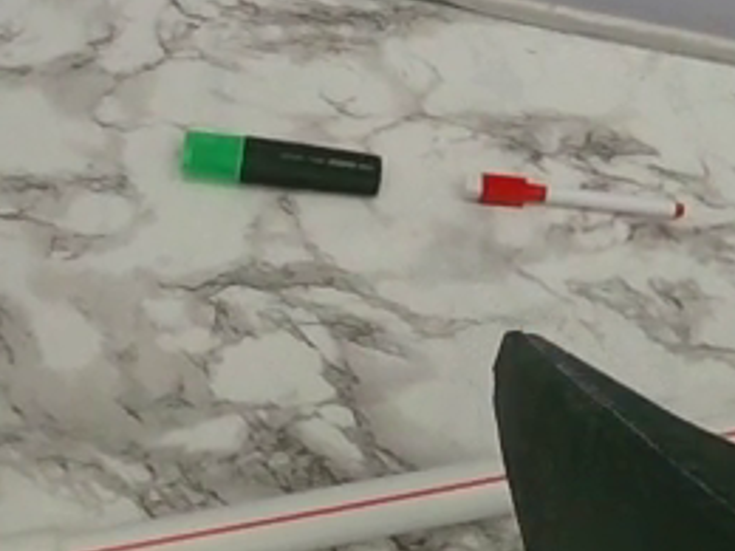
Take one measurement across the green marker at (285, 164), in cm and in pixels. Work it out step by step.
True span ≈ 10.5 cm
Edge pixels: (181, 153), (381, 175)
Apparent span = √((381 - 181)² + (175 - 153)²) = 201 px
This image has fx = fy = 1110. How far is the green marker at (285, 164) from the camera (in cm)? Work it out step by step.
Distance = focal length × true span / apparent span = 1110 × 10.5 / 201 = 58.0 cm
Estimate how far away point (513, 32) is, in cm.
64.0
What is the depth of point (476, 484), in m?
0.493
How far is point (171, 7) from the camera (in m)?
0.655
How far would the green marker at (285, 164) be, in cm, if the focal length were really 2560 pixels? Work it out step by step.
Distance = focal length × true span / apparent span = 2560 × 10.5 / 201 = 133.7 cm
